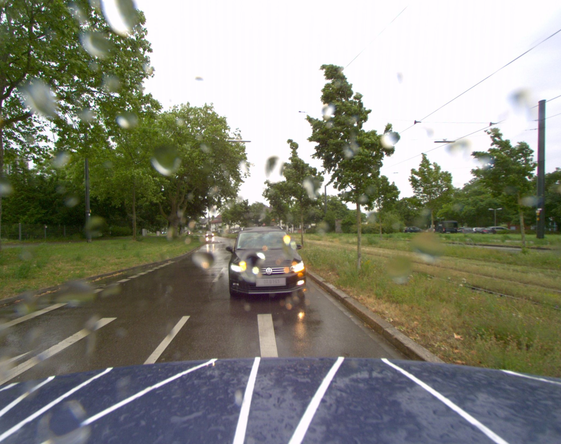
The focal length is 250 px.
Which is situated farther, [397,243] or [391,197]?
[391,197]

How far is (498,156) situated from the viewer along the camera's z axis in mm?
12529

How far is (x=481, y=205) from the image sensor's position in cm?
5371

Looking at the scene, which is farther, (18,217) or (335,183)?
(18,217)

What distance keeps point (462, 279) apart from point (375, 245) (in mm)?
13549

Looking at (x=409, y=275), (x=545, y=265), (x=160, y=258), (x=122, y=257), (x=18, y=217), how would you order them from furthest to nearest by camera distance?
(x=18, y=217) > (x=160, y=258) > (x=122, y=257) > (x=545, y=265) > (x=409, y=275)

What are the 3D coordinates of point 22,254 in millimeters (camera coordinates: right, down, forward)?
(-11915, 1472, 10191)

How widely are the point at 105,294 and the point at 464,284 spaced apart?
391 inches

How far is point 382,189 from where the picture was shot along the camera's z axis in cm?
2338

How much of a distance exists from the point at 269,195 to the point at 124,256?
38.1ft

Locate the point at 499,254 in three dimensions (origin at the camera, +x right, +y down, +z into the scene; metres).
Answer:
(10.80, 1.66, 13.37)

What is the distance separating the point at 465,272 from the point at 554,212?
4140cm

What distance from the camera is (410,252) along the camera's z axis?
16.4 meters

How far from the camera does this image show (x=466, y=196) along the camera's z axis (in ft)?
257

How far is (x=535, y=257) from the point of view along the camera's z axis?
37.1 ft

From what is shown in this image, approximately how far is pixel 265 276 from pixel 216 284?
319 cm

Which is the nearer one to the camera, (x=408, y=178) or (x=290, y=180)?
(x=290, y=180)

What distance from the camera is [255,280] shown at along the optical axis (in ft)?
16.4

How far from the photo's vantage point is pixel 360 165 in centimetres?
686

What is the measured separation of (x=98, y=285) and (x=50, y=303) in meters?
1.72

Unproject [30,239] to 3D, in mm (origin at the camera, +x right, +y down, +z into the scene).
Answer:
(-20706, 1383, 18411)

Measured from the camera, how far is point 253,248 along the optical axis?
24.7 feet

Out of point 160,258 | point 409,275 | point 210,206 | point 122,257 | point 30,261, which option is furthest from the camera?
point 210,206
